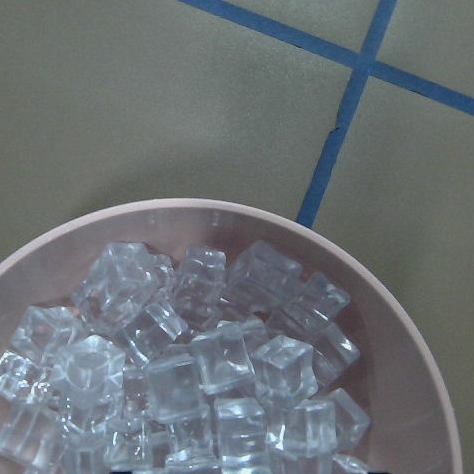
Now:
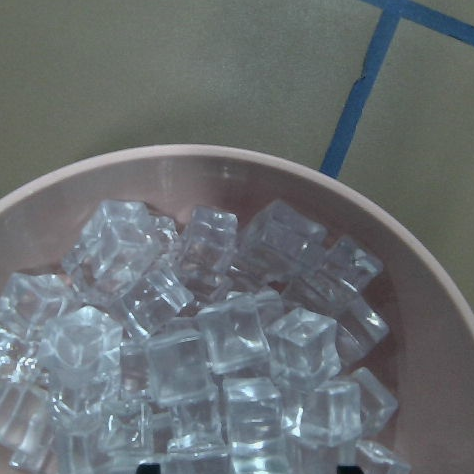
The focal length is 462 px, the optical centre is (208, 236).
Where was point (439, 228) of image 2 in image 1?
[408, 261]
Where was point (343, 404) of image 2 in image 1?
[320, 421]
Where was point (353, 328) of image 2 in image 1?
[328, 353]
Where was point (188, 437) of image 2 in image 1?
[183, 452]
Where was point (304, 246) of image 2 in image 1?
[283, 281]
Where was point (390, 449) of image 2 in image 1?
[364, 462]
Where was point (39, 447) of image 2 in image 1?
[49, 464]
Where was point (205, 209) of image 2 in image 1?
[197, 248]
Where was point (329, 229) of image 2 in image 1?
[304, 266]
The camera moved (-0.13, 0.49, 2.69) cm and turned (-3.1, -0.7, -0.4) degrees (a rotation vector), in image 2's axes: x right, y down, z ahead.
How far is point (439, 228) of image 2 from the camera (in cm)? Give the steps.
Match in image 1: (408, 261)
Lens distortion: small
Without the rotation = (408, 261) rotated by (3.1, 0.7, 0.4) degrees = (414, 237)
Parallax in x = 414 - 439 = -25 px
Pixels from centre = 414 - 208 = 206 px
Depth = (focal length * move right - pixels from centre * move ahead) / parallax = (462 * (-0.13) - 206 * 2.69) / (-25) = (-60.06 - 554.14) / (-25) = -614.2 / (-25) = 24.6 cm
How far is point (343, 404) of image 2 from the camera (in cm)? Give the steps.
Match in image 1: (320, 421)
Lens distortion: small
Without the rotation = (320, 421) rotated by (3.1, 0.7, 0.4) degrees = (323, 394)
Parallax in x = 323 - 343 = -20 px
Pixels from centre = 323 - 208 = 115 px
Depth = (focal length * move right - pixels from centre * move ahead) / parallax = (462 * (-0.13) - 115 * 2.69) / (-20) = (-60.06 - 309.35) / (-20) = -369.41 / (-20) = 18.5 cm
